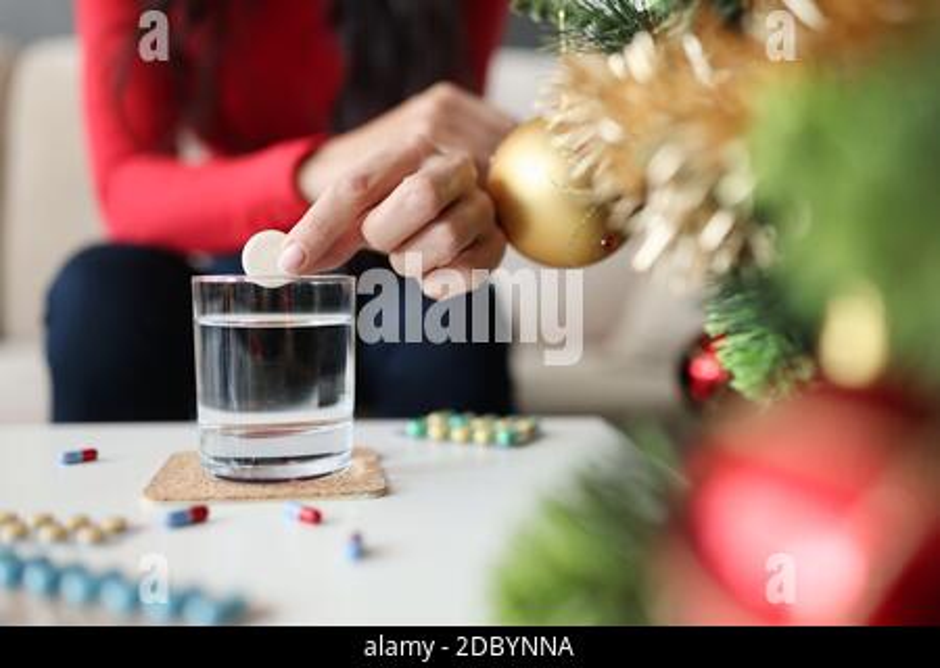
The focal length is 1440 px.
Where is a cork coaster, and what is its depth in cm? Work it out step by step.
Position in the image: (214, 489)
Edges: (145, 489), (385, 481)
Size in the image = √((385 - 145)² + (489 - 481)²) = 240 px
Physical size ≈ 11.6 cm
Distance from the camera = focal length × physical size / size in the image = 1440 × 11.6 / 240 = 69.6 cm
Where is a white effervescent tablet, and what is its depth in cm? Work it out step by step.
Position in the image: (264, 257)
Edges: (264, 230), (266, 287)
Size in the image = √((266 - 264)² + (287 - 230)²) = 57 px
Physical size ≈ 2.5 cm
Distance from the camera = focal length × physical size / size in the image = 1440 × 2.5 / 57 = 63.2 cm
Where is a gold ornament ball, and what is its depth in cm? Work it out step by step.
Position in the image: (546, 203)
Edges: (504, 140), (588, 264)
Size in the image = √((588 - 504)² + (264 - 140)²) = 150 px
Physical size ≈ 5.8 cm
Distance from the camera = focal length × physical size / size in the image = 1440 × 5.8 / 150 = 55.7 cm
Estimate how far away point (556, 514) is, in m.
0.41
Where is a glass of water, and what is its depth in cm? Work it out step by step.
Position in the image: (274, 374)
Edges: (272, 278), (276, 479)
Size in the image = √((276 - 272)² + (479 - 278)²) = 201 px
Physical size ≈ 9.5 cm
Distance from the camera = focal length × physical size / size in the image = 1440 × 9.5 / 201 = 68.1 cm
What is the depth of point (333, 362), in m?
0.70
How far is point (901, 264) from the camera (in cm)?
36.6
